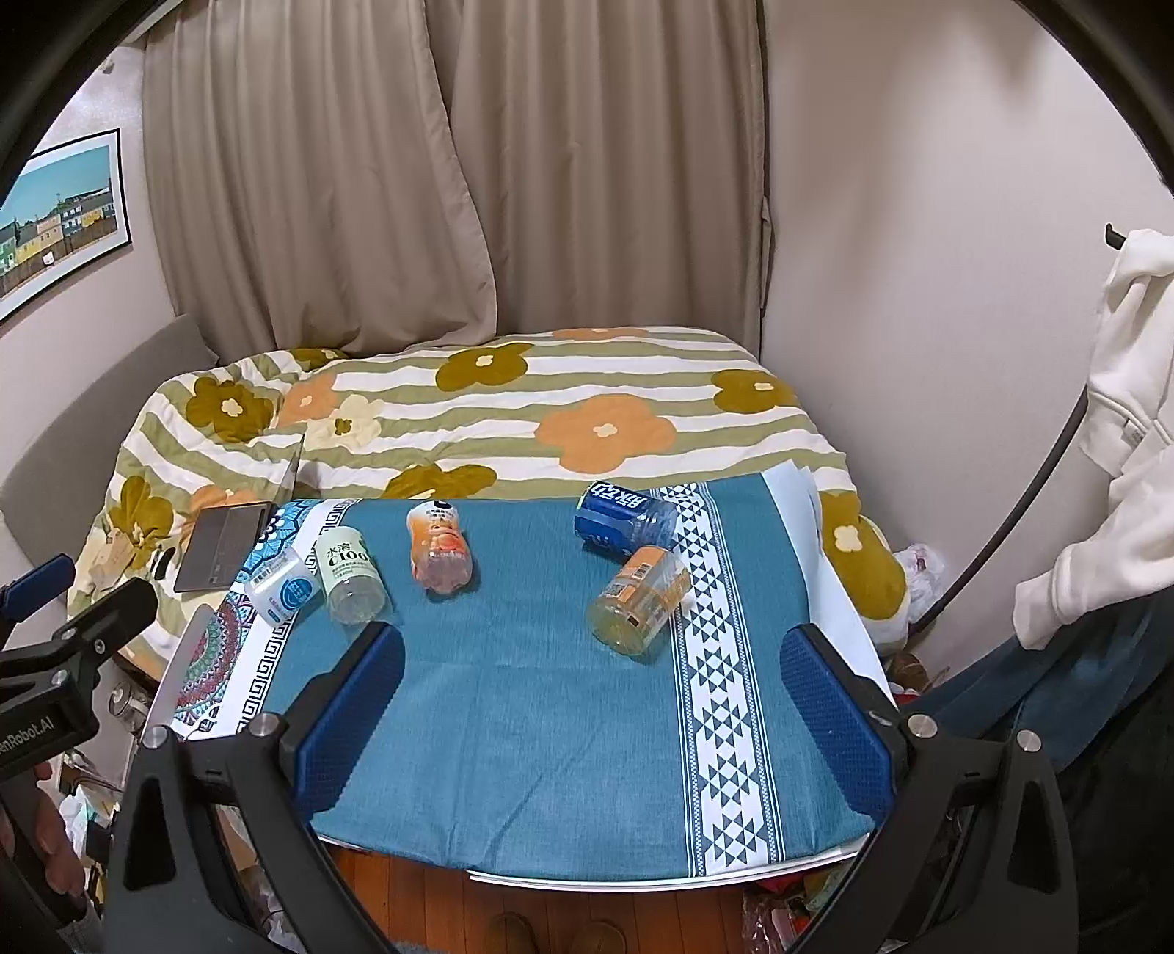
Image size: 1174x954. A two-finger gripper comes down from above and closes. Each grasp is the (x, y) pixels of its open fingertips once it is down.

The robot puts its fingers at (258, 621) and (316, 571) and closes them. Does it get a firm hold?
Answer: Yes

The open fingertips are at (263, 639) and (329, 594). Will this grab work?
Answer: No

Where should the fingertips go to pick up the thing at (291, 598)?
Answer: [[255, 613], [313, 567]]

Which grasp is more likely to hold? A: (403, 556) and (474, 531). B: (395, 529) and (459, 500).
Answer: A

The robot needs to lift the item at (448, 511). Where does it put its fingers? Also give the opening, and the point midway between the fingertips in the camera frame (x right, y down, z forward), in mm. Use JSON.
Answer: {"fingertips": [[407, 558], [473, 537]], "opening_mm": 72, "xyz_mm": [-150, 48, 437]}

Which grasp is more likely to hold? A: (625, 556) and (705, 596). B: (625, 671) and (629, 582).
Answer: A

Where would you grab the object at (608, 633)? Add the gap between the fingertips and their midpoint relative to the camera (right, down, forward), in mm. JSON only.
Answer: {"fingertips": [[600, 582], [686, 625]], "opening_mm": 87, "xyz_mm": [46, 88, 378]}

